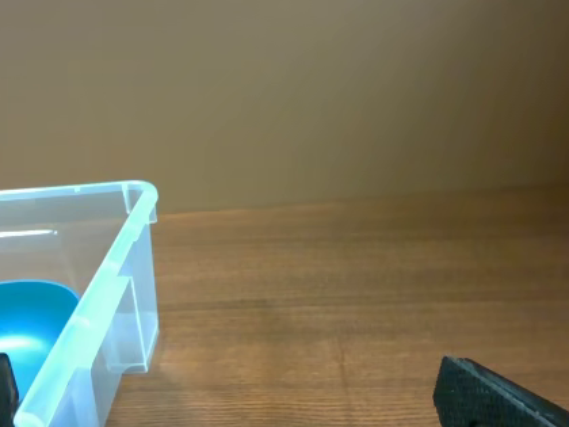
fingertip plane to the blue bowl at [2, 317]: 21.5 cm
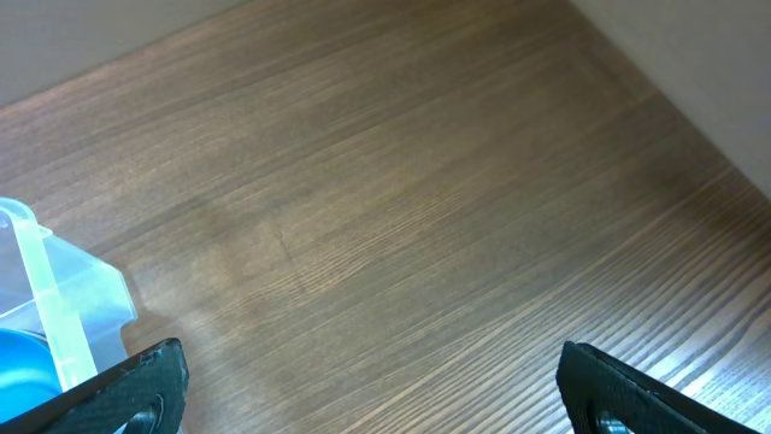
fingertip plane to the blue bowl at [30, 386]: 16.2 cm
